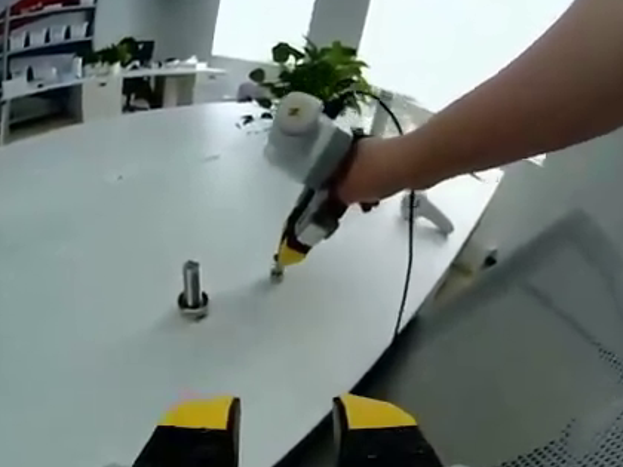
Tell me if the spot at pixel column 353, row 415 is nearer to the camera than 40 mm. No
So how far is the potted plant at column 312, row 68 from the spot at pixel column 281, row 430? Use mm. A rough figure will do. I get 1029 mm.
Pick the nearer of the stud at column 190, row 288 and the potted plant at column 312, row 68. The stud is closest.
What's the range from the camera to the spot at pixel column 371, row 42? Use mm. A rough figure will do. The depth is 2520 mm.
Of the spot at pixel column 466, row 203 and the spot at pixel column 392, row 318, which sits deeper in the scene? Looks like the spot at pixel column 466, row 203.
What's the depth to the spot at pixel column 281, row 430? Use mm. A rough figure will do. Its depth is about 241 mm.
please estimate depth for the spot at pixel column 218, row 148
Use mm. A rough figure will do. Roughly 802 mm.
